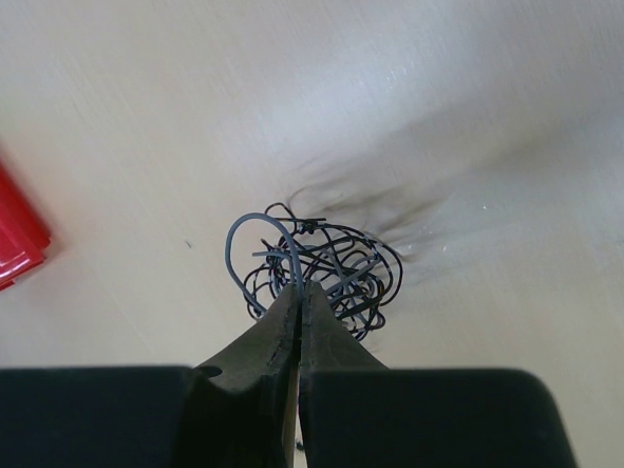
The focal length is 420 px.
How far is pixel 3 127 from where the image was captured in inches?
12.89

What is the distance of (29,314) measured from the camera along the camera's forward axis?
486mm

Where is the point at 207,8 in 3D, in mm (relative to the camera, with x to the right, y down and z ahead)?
(-50, -107, 199)

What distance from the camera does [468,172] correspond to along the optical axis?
177 millimetres

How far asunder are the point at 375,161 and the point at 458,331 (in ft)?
0.33

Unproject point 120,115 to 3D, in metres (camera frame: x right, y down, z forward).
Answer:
(-0.119, -0.073, 0.260)

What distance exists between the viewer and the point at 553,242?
173 mm

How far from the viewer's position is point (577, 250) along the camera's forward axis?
0.17 meters

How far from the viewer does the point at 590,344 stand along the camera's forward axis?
186 millimetres

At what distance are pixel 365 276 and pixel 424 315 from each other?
4.0cm

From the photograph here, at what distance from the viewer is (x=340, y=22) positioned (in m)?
0.17

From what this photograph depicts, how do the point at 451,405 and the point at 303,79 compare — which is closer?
the point at 451,405

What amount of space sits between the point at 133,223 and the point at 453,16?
0.25 metres

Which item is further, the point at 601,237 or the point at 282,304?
the point at 601,237

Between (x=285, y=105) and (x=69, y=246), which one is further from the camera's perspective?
(x=69, y=246)

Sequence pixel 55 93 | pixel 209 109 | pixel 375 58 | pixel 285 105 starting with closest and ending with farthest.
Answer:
pixel 375 58
pixel 285 105
pixel 209 109
pixel 55 93

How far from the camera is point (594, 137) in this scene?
0.490 ft

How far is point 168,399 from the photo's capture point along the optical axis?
33mm

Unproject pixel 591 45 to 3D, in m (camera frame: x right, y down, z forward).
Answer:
(0.094, -0.063, 0.138)

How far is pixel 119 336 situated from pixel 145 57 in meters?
0.28

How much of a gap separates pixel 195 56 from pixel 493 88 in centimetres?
14.5

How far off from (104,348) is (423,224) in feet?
1.24

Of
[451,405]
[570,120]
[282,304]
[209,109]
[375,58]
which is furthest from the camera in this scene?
[209,109]
